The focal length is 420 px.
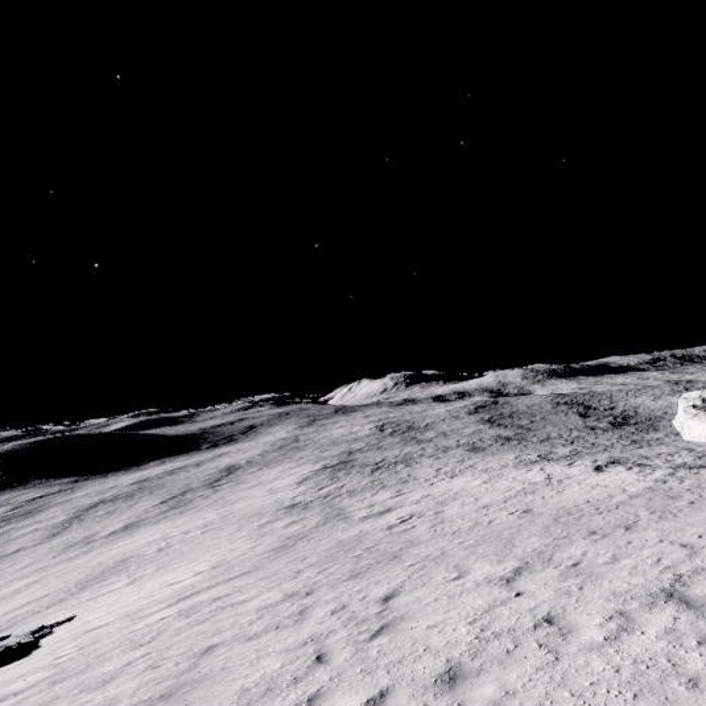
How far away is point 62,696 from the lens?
27.9 feet

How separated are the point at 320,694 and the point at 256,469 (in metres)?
59.3

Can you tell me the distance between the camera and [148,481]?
69737 millimetres

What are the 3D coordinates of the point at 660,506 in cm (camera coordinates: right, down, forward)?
(974, 495, 1277)

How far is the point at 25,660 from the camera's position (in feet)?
40.9

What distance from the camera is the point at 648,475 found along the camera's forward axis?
740 inches

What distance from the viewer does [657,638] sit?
18.6ft

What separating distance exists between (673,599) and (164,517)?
155 ft

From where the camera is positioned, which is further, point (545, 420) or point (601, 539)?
point (545, 420)

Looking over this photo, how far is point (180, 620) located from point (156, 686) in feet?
14.2

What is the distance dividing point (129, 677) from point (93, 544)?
39765 mm

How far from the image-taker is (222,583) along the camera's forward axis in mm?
15000

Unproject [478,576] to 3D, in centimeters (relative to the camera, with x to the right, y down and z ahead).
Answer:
(304, 548, 975)

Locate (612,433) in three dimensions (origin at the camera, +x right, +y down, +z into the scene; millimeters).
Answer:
(31396, 10148, 49432)

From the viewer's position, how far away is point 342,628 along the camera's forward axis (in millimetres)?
8415

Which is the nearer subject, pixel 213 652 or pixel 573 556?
pixel 213 652

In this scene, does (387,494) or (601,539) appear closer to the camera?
(601,539)

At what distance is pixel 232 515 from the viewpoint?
37.2m

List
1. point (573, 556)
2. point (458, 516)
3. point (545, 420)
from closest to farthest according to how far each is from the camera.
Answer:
point (573, 556)
point (458, 516)
point (545, 420)

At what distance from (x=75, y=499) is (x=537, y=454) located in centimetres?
6795

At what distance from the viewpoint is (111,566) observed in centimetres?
2952

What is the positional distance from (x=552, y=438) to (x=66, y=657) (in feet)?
166

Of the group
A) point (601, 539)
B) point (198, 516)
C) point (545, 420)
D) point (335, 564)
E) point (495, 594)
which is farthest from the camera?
point (545, 420)
